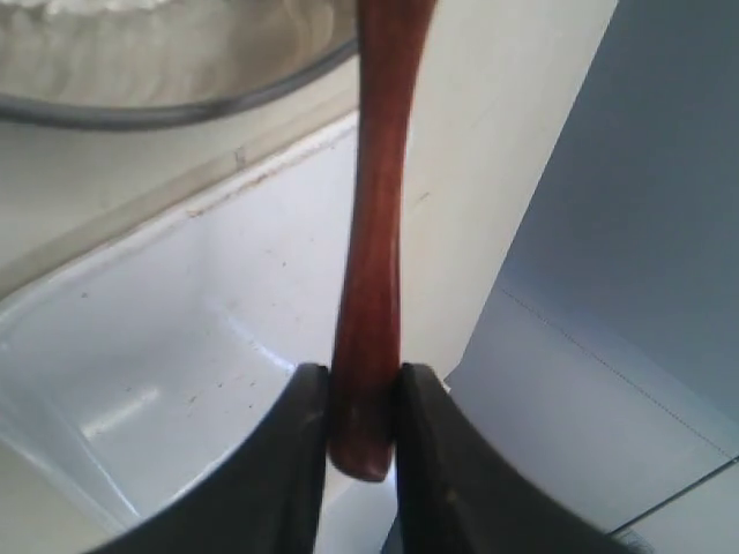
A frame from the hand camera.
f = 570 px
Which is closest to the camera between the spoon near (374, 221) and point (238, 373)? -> the spoon near (374, 221)
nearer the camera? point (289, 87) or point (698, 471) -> point (289, 87)
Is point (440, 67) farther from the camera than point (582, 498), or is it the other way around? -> point (582, 498)
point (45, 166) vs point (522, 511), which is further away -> point (45, 166)
